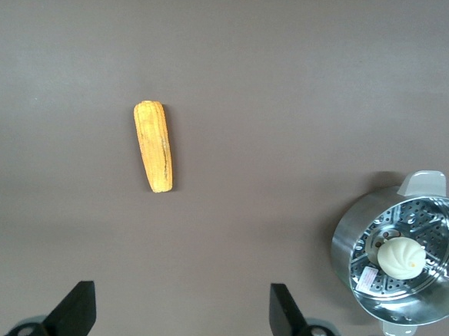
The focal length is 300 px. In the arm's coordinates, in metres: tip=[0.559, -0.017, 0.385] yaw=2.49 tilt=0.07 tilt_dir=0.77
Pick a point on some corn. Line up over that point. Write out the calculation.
Corn: at (151, 123)
Spot straight below the gripper: (199, 176)
Offset right in the picture ~ -0.074 m
Offset up in the picture ~ 0.094 m
Picture right, in the arm's axes = (cos(yaw), sin(yaw)) = (cos(2.49), sin(2.49)) = (-0.795, 0.606)
Picture up, in the arm's axes = (-sin(yaw), cos(yaw)) = (-0.606, -0.795)
Move = offset right * picture right + offset up * picture up = -0.074 * (-0.795, 0.606) + 0.094 * (-0.606, -0.795) = (0.002, -0.120) m
Goal = tip + move = (0.559, -0.017) + (0.002, -0.120) = (0.561, -0.137) m
Distance to move = sqrt(0.002**2 + (-0.120)**2) = 0.120 m
Already lined up (within 0.02 m)? 0.120 >= 0.02, so no
